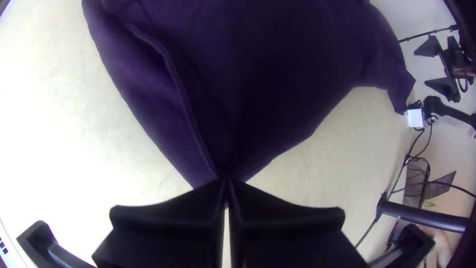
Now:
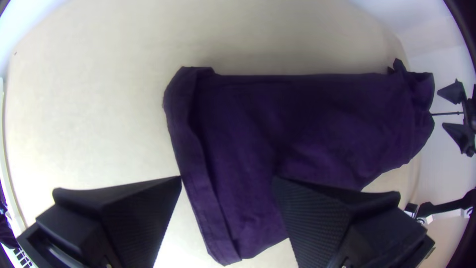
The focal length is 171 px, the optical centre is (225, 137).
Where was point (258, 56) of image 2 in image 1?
out of view
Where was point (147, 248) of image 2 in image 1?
on the gripper
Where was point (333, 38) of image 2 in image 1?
out of view
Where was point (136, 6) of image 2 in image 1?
out of view
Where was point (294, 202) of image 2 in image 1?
on the gripper
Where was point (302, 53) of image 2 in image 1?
out of view
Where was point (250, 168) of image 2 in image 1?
out of view
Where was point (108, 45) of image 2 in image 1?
out of view
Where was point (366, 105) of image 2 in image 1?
out of view
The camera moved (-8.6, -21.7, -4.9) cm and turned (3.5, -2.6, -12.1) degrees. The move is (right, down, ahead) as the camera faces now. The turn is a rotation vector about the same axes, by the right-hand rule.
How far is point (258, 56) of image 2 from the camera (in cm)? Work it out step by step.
Same point in image 1: out of view, so can't triangulate
Depth ≈ 16.2 cm
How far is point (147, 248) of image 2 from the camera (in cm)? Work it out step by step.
Same point in image 1: it moves with the camera, so can't triangulate
Depth ≈ 6.6 cm
